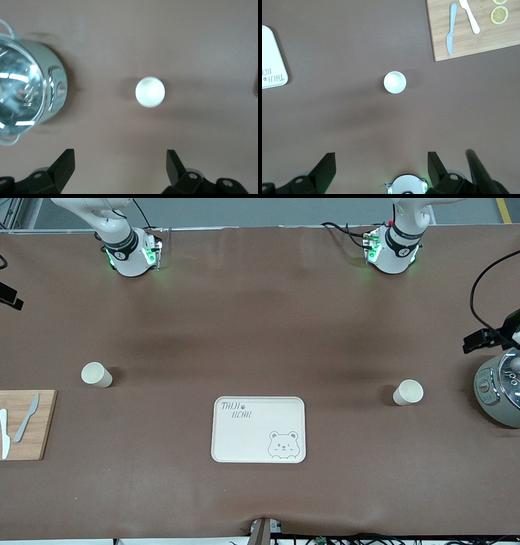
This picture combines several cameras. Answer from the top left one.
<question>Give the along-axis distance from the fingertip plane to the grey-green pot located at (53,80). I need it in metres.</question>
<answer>0.232 metres</answer>
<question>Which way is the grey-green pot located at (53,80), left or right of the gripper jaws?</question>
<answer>left</answer>
